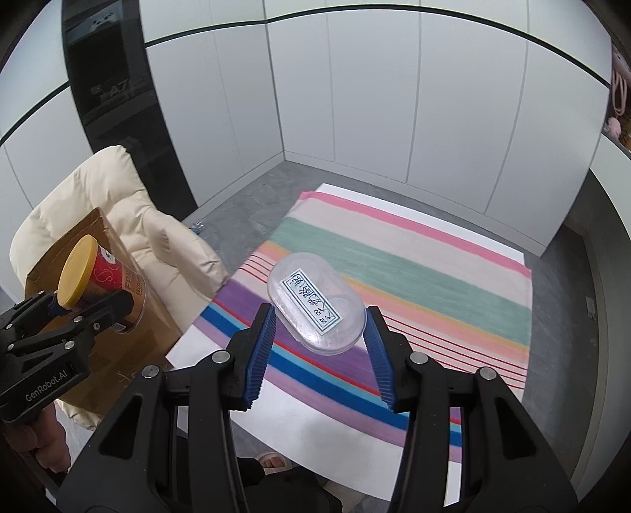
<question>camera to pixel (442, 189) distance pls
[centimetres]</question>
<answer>112.0 cm.</answer>
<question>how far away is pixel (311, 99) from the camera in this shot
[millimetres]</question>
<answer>1213 mm.</answer>
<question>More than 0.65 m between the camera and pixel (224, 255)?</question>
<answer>Yes.</answer>
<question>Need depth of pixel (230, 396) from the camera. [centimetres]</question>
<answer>6.2 cm.</answer>
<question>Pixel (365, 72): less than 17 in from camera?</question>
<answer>No.</answer>
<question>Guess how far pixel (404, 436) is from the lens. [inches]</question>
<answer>9.2 in.</answer>
